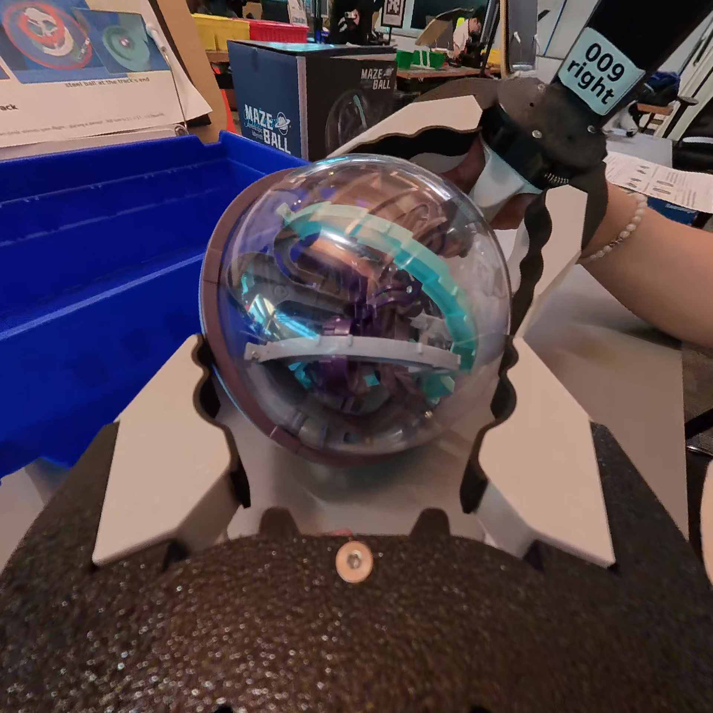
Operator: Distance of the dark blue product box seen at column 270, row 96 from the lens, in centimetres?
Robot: approx. 39.6 cm
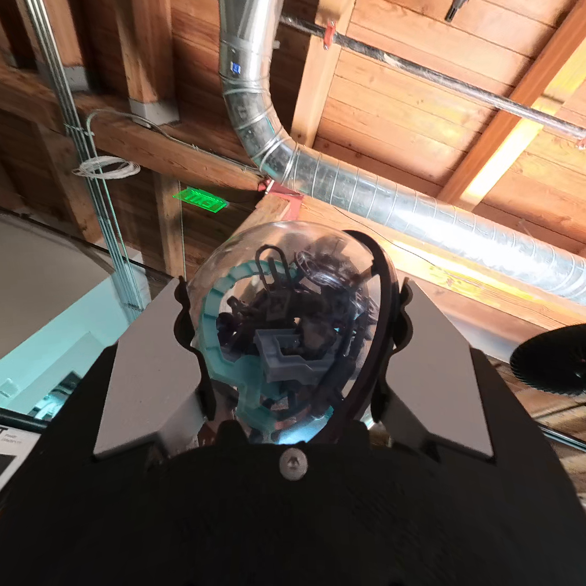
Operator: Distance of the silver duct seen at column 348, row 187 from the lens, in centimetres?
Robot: approx. 142.8 cm
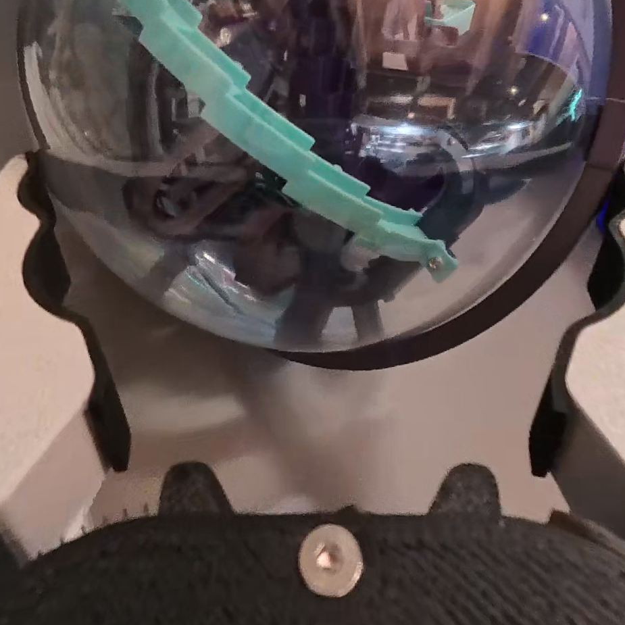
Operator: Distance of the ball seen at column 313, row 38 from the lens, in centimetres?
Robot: approx. 9.3 cm
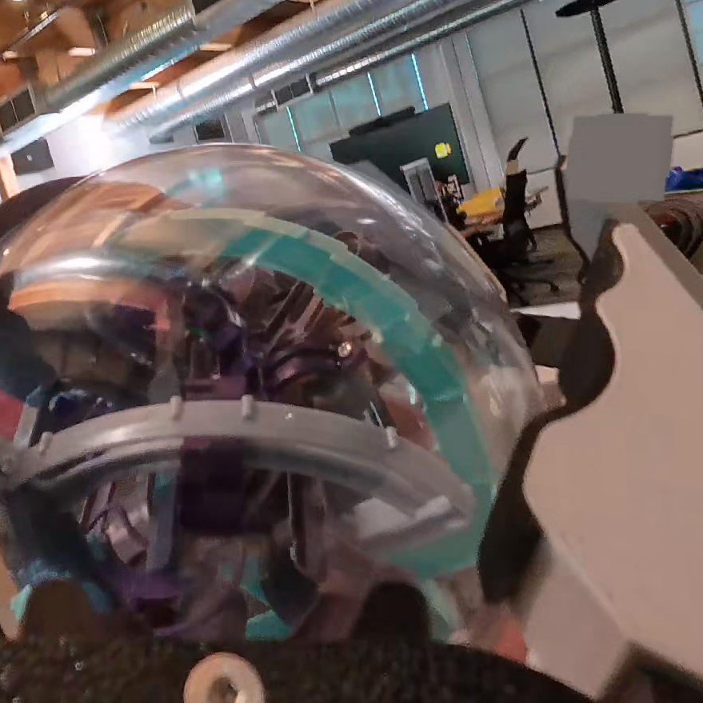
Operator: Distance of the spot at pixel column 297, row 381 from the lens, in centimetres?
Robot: approx. 12.8 cm
